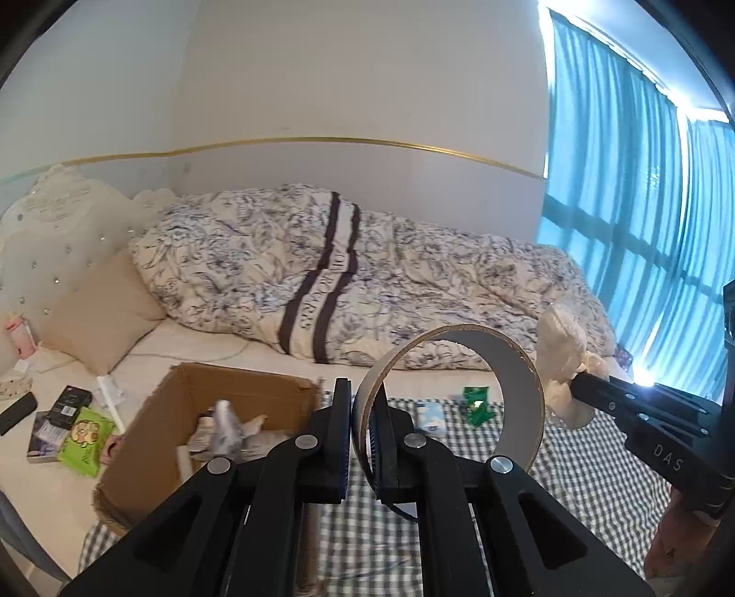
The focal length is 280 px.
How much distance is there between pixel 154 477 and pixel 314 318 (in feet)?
1.65

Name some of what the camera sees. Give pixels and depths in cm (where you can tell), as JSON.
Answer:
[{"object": "checked cloth", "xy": [588, 459]}, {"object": "green pouch", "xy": [85, 441]}, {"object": "large white tape roll", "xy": [515, 368], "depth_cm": 12.2}, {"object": "beige pillow", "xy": [101, 312]}, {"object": "cardboard box", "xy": [183, 395], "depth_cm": 35.9}, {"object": "patterned duvet", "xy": [368, 276], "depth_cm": 89.8}]

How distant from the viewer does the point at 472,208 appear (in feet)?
3.95

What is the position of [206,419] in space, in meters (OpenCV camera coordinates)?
(-0.231, 0.161, 0.372)

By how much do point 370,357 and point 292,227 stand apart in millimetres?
491

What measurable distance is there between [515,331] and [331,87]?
129.5 cm

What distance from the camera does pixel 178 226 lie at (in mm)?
716

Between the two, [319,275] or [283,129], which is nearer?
[319,275]

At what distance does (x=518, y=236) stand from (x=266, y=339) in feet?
4.18

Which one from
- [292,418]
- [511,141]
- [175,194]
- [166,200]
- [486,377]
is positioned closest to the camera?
[292,418]

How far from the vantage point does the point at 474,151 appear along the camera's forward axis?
1085mm

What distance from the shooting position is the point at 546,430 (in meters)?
0.45

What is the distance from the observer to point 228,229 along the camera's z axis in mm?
794

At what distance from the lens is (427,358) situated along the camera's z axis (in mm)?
622

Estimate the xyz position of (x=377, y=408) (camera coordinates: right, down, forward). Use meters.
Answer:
(0.007, 0.032, 0.093)

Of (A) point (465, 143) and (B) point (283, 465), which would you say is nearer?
(B) point (283, 465)

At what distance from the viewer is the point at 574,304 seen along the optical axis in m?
0.71

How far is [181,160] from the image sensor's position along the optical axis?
1196mm
